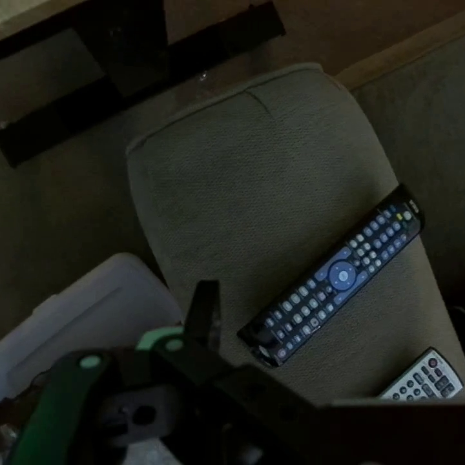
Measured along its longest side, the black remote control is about 20.7 cm.
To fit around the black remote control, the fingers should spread 4.5 cm.
